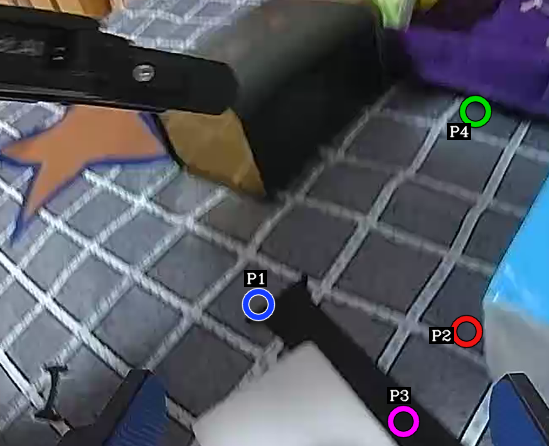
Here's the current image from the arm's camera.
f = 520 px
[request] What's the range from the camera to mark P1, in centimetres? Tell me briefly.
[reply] Approximately 22.3 cm.
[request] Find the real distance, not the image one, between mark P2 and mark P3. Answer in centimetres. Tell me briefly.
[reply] Best guess: 4.4 cm.
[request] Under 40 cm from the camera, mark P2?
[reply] yes
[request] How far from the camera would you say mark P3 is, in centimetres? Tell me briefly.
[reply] Its depth is about 16.8 cm.
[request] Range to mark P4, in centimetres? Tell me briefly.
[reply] Estimated at 27.0 cm.
